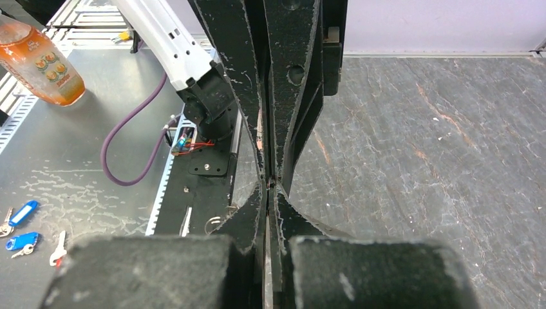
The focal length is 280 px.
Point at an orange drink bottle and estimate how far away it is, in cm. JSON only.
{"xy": [33, 59], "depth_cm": 49.5}
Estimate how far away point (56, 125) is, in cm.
57.2
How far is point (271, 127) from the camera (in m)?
0.145
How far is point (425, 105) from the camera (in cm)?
56.2
